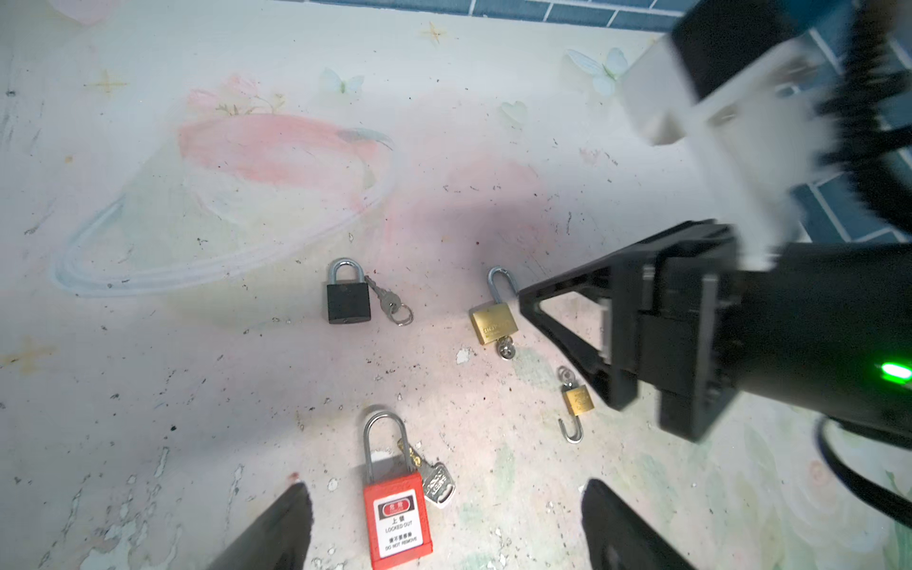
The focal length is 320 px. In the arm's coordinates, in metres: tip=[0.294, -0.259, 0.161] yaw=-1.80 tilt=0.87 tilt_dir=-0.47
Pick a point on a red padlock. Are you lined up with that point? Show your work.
Red padlock: at (397, 518)
Spot straight below the gripper: (384, 466)
Error right in the image ≈ 0.008 m
Error up in the image ≈ -0.028 m
Image right, in the arm's axes = (cos(yaw), sin(yaw)) = (cos(-1.80), sin(-1.80)) = (-0.227, -0.974)
Image up, in the arm's axes = (-sin(yaw), cos(yaw)) = (0.974, -0.227)
Move = error right × image right + error up × image up = 0.008 × (-0.227, -0.974) + (-0.028) × (0.974, -0.227) = (-0.029, -0.001) m
Target = tip + move = (0.294, -0.259) + (-0.029, -0.001) = (0.265, -0.260) m
Distance to move = √((-0.029)² + (-0.001)²) = 0.029 m
Lined up (within 0.02 m)? 0.029 ≥ 0.02, so no
